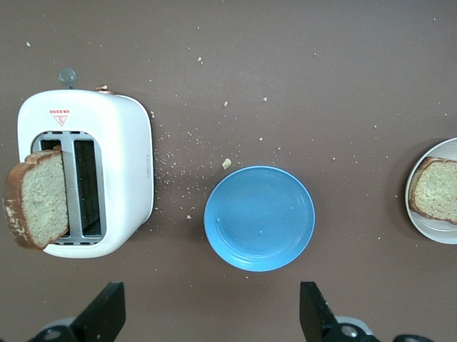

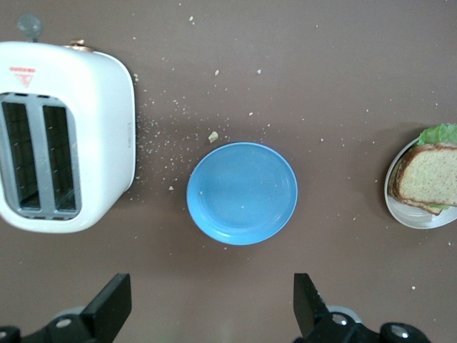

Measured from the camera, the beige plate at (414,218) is 54.3 centimetres away.
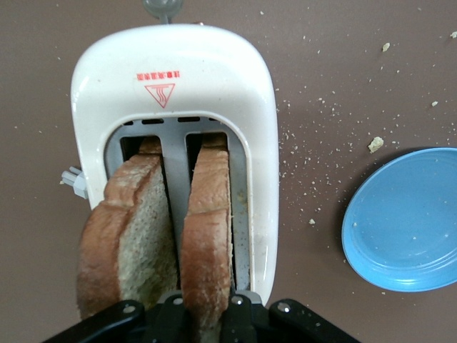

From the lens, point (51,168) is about 34.7 centimetres away.
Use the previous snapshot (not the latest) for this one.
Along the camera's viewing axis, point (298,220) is 54.5 centimetres out.
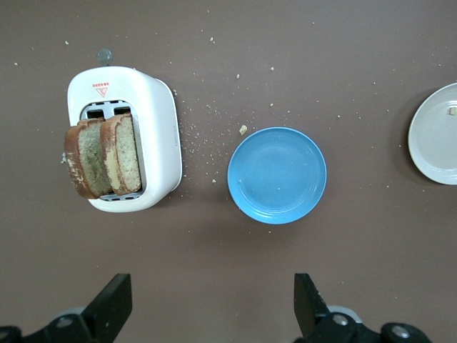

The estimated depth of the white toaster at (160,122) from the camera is 44.3 centimetres.
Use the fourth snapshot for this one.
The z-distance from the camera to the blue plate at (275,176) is 57.2 centimetres.
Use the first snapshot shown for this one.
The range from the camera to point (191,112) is 52.1 centimetres.
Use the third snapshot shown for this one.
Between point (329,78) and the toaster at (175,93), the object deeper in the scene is point (329,78).
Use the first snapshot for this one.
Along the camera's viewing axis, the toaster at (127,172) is 39.8 centimetres out.
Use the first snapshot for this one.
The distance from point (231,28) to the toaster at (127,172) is 29.5 centimetres.
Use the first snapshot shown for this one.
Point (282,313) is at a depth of 58.7 centimetres.
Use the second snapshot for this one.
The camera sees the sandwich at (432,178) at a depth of 46.4 centimetres.
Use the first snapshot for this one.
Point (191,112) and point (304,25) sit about 23.9 centimetres from each other.
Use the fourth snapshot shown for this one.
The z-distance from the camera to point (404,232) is 59.2 centimetres.
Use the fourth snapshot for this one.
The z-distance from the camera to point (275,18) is 52.4 centimetres.
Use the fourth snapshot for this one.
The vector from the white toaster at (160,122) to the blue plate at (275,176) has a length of 25.8 centimetres.
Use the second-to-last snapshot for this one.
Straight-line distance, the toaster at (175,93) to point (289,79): 18.6 centimetres.
